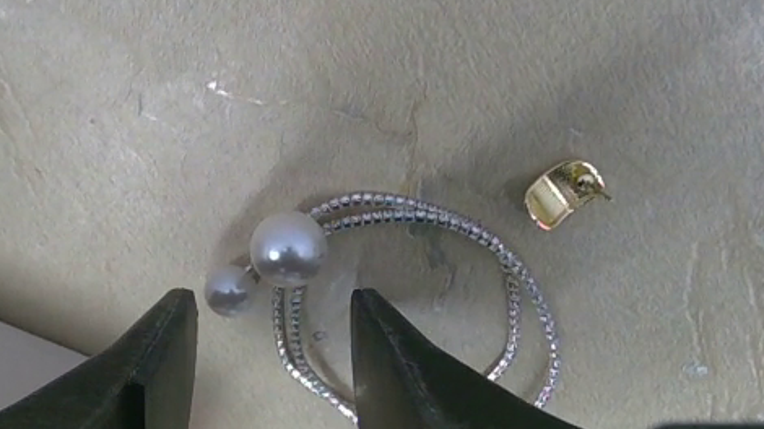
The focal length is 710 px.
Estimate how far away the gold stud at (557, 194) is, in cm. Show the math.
Real size ≈ 1.4 cm
Endpoints: (528, 211), (598, 173)
Size in pixels = sqrt((598 - 528)^2 + (211 - 173)^2) = 80 px
Depth = focal length * real size / size in pixels = 710 * 1.4 / 80 = 12.4 cm
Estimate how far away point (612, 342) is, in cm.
14.8
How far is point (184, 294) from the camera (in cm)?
14.2
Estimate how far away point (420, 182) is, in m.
0.141
